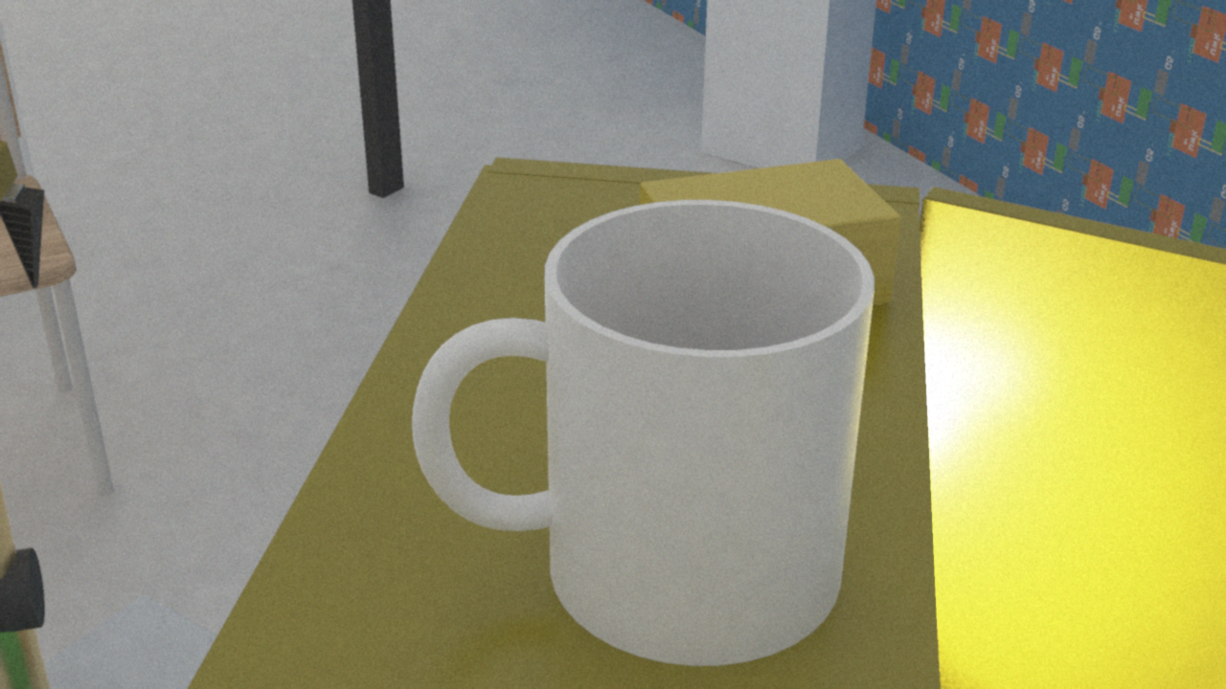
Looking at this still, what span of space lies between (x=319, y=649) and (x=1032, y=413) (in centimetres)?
39.0

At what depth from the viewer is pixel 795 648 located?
1.325ft

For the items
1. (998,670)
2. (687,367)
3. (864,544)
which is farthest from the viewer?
(998,670)

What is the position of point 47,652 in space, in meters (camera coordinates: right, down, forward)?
(-0.875, 0.476, 2.271)

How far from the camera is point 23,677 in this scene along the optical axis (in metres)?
1.14

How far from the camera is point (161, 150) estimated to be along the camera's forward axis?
3.91 metres

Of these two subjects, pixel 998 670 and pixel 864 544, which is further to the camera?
pixel 998 670

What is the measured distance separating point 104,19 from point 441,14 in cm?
109.5

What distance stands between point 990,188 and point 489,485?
132.76 inches

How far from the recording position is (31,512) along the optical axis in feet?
8.43

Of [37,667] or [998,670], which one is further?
[37,667]

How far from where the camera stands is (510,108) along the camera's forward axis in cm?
417.6

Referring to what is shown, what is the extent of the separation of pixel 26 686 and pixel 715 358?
965 millimetres

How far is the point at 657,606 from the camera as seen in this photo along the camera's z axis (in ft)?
1.28

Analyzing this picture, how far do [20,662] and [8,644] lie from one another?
22mm

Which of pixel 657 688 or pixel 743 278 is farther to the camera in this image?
pixel 743 278

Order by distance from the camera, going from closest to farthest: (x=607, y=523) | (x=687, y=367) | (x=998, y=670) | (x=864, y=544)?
(x=687, y=367) < (x=607, y=523) < (x=864, y=544) < (x=998, y=670)

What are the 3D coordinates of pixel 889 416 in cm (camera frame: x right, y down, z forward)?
(9.4, 2.5, 50.2)

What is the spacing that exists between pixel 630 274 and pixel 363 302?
2845 millimetres

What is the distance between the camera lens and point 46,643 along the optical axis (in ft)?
7.51

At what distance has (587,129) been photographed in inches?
159.43

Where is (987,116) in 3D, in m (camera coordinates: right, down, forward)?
(0.920, -0.562, 3.611)

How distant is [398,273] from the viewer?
10.930 ft
